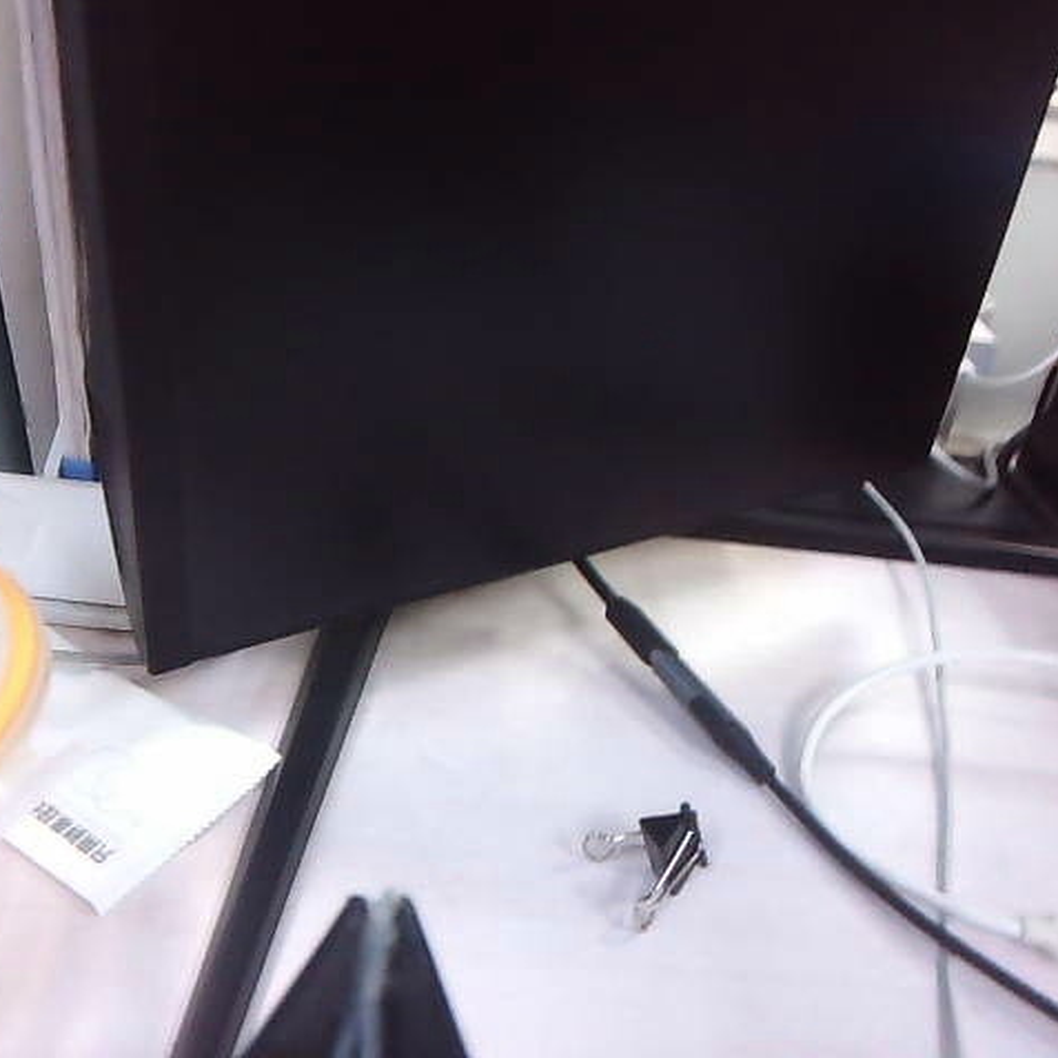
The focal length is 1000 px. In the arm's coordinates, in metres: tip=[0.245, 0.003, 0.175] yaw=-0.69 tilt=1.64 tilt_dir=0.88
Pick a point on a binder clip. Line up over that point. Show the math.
Binder clip: pixel (673, 841)
Going straight down, the gripper lands: below the image
Error right in the image ≈ 0.077 m
Error up in the image ≈ 0.160 m
Image right, in the arm's axes = (cos(yaw), sin(yaw)) = (cos(-0.69), sin(-0.69)) = (0.771, -0.637)
Image up, in the arm's axes = (-sin(yaw), cos(yaw)) = (0.637, 0.771)
Move = error right × image right + error up × image up = 0.077 × (0.771, -0.637) + 0.160 × (0.637, 0.771) = (0.161, 0.074) m
New position = tip + move = (0.245, 0.003) + (0.161, 0.074) = (0.406, 0.077) m
Distance to move = √(0.161² + 0.074²) = 0.177 m
Lined up before the move (within 0.02 m)? 0.177 ≥ 0.02, so no
